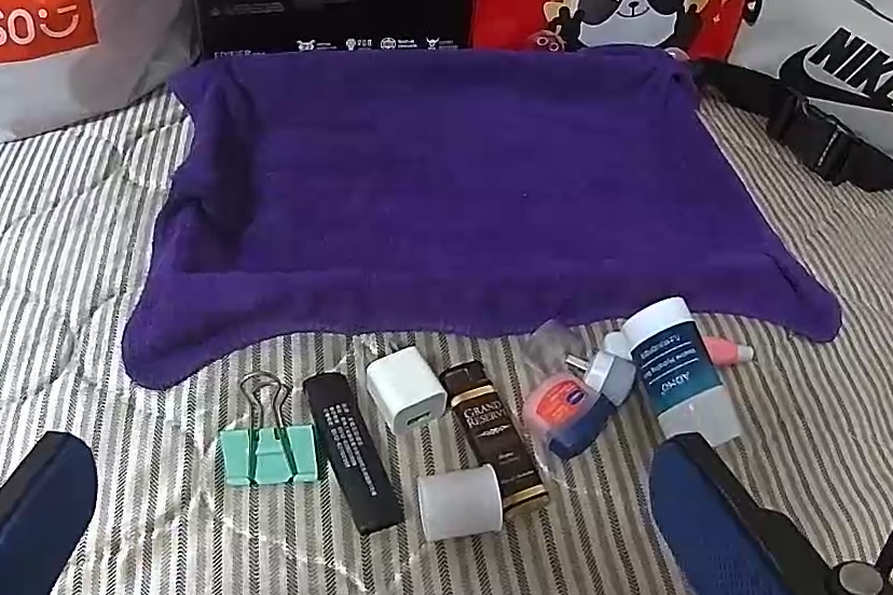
Operator: If this photo were rotated a full 360 degrees, would the mint binder clip end up to the right or left of the brown boxy bottle near [492, 436]?
Robot: left
Operator: Pushing the mint binder clip rightward: does that bring it nearer the image centre?
Robot: yes
